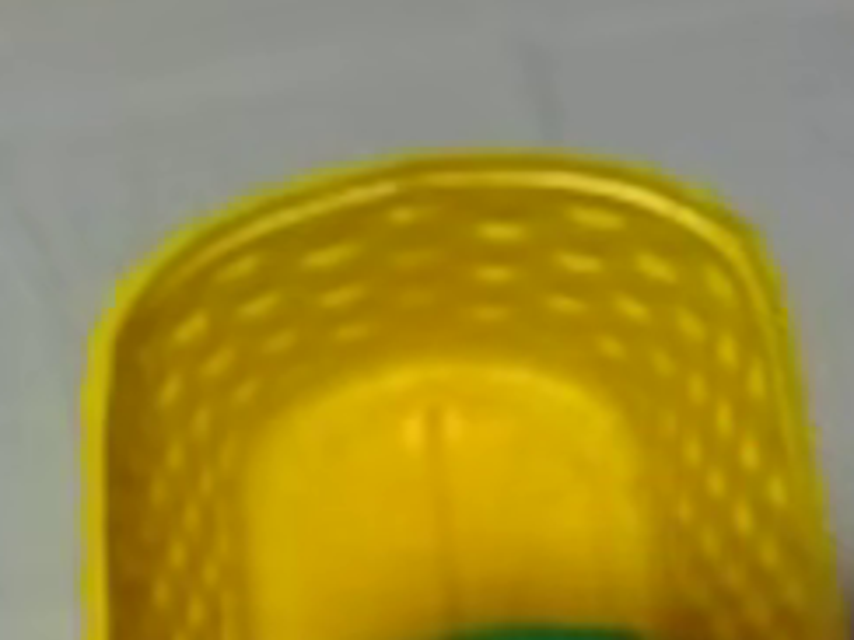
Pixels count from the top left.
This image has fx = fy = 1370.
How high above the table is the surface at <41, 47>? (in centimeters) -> 0.0 cm
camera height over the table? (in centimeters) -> 41.5 cm
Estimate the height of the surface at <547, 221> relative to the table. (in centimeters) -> 7.7 cm
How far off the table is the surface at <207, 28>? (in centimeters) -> 0.0 cm
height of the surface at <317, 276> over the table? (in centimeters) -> 6.4 cm
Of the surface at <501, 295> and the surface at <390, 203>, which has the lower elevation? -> the surface at <501, 295>
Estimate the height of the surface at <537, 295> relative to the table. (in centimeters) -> 3.8 cm
